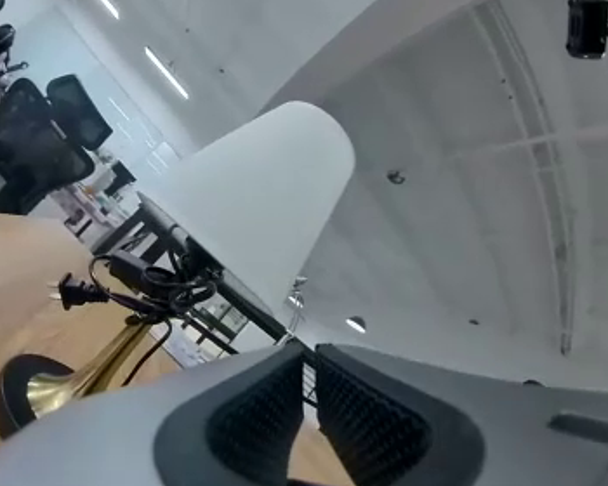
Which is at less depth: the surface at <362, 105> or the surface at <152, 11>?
the surface at <362, 105>
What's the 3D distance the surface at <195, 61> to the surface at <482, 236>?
around 5.70 m
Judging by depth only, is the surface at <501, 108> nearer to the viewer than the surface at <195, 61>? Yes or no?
yes
